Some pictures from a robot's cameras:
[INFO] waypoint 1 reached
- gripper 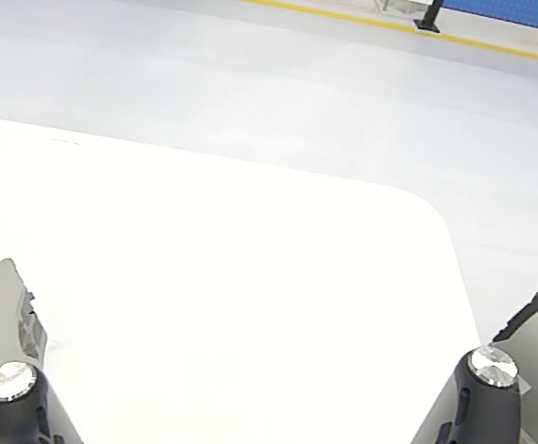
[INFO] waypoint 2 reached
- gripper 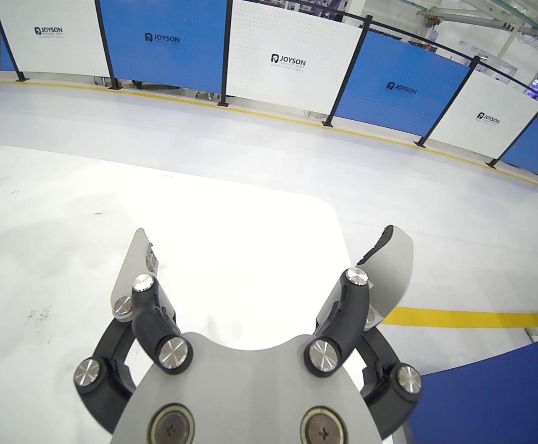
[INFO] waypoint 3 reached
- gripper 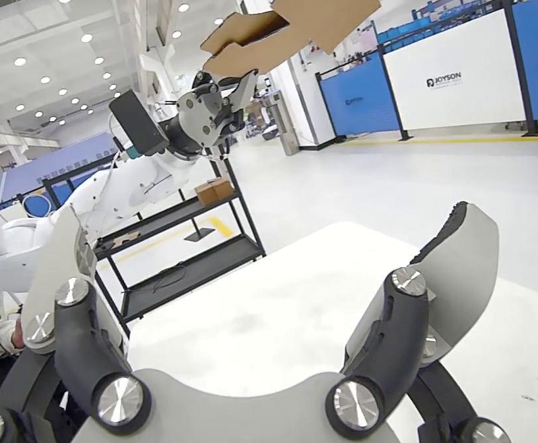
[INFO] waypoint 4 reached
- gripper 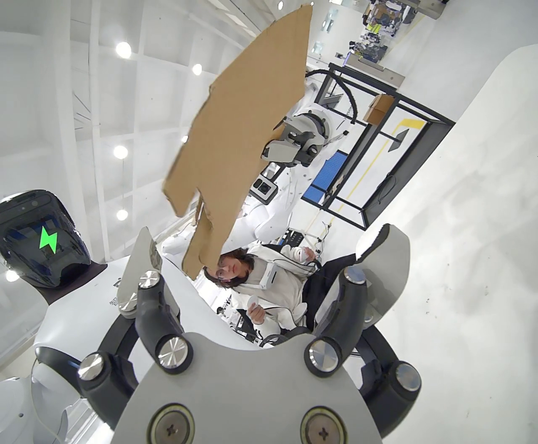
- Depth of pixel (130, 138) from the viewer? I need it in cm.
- 330 centimeters.
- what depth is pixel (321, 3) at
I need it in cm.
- 390 centimeters.
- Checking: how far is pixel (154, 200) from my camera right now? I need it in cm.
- 434 centimeters.
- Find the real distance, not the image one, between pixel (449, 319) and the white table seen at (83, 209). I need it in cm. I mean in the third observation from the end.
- 180 centimeters.
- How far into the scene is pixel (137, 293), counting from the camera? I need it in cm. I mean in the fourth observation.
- 9 centimeters.
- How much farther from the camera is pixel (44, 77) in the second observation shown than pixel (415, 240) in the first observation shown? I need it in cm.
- 194 centimeters.
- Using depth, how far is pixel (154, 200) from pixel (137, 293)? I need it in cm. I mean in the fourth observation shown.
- 476 centimeters.
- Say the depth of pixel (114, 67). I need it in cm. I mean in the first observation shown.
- 181 centimeters.
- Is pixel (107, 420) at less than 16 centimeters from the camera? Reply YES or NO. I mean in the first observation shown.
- NO.
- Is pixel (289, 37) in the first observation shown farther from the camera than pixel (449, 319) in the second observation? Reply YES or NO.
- YES.
